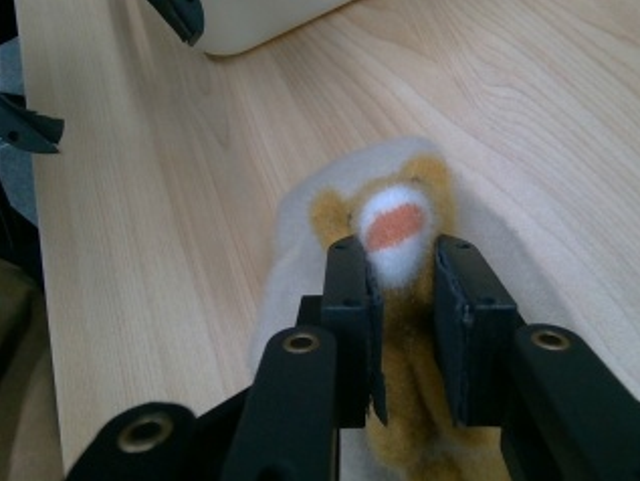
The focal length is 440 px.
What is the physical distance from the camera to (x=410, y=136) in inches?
9.31

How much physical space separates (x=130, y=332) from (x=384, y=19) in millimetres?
240

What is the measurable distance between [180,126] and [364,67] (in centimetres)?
12.2

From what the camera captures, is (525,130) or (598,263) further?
(525,130)

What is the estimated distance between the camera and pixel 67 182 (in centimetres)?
29.3

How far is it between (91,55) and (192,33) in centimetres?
22.0

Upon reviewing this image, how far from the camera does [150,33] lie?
336 mm

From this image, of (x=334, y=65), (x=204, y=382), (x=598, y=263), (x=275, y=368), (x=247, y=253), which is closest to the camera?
(x=275, y=368)

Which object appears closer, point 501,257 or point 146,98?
point 501,257

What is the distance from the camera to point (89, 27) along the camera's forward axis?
36.0 cm

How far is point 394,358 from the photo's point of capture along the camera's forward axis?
0.310 ft

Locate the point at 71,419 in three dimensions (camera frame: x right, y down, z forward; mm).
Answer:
(-119, 86, 223)

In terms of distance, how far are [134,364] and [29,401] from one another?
87mm

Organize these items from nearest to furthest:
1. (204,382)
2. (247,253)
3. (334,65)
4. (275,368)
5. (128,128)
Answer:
(275,368)
(204,382)
(247,253)
(334,65)
(128,128)

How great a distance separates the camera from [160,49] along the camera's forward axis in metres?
0.325

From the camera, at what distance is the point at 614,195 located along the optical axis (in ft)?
0.636

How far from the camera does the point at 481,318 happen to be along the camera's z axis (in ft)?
0.228

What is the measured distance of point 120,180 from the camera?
28.1 centimetres

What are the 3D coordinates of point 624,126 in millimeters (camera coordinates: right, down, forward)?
(153, -58, 206)

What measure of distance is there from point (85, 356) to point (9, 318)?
101 millimetres

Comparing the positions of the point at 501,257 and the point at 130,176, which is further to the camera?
the point at 130,176

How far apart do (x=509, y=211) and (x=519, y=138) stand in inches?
1.71

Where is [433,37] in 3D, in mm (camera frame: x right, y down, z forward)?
(70, -125, 263)
